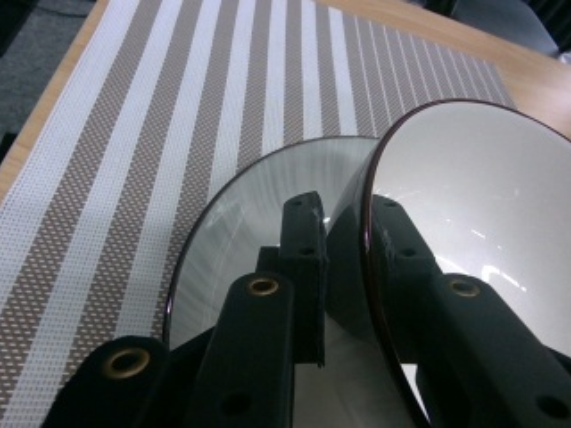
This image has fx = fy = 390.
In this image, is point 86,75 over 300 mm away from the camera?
No

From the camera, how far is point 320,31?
~279 mm

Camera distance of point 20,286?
~131 mm

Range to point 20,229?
~141 mm

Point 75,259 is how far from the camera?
~141 mm

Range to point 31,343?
~123 mm

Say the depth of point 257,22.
~261 mm

